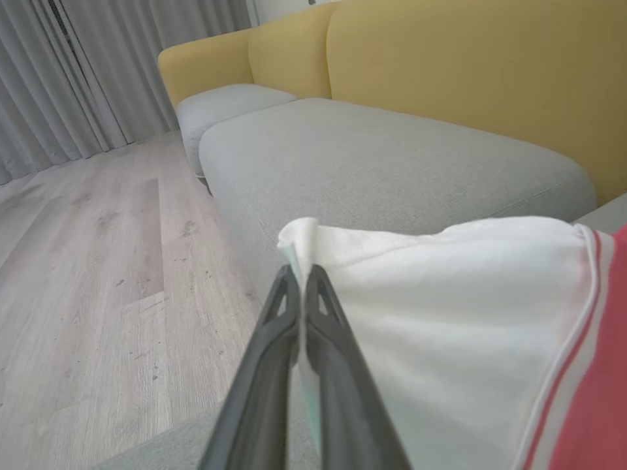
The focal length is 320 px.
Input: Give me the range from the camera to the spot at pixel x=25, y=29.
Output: 2308 millimetres.
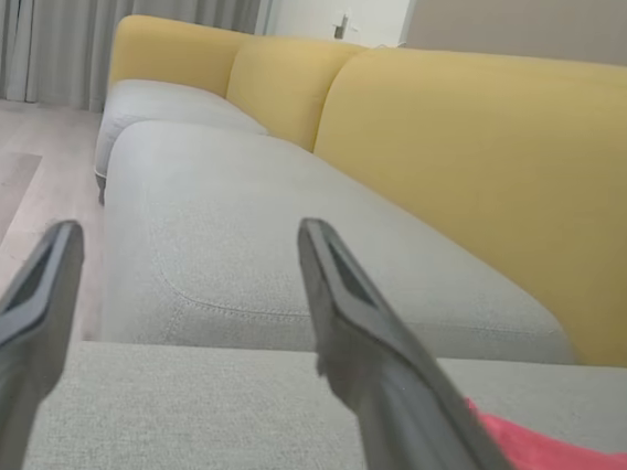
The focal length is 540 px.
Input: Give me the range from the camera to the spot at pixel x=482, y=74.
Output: 1097 millimetres.
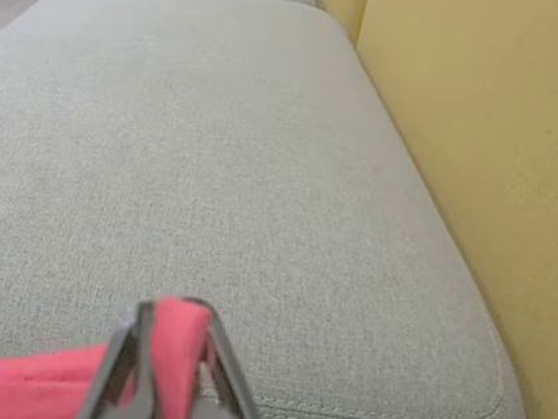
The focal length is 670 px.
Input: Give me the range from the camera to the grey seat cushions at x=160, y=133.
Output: 582 millimetres.
